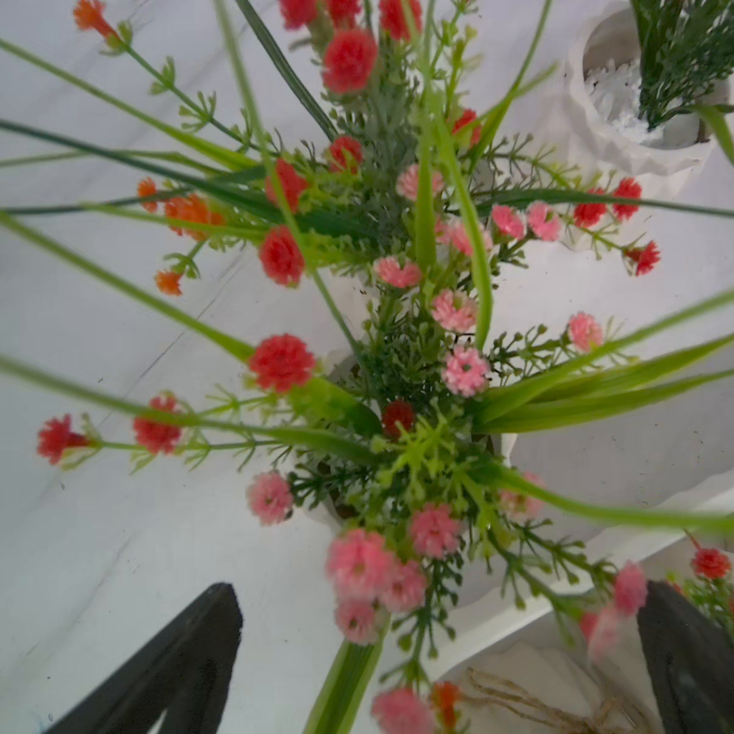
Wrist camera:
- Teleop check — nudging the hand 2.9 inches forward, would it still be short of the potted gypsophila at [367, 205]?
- No.
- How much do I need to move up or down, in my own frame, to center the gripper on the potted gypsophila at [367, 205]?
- Up: 3 inches.
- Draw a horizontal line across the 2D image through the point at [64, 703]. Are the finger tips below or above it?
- Above.
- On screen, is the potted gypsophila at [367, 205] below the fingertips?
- No.
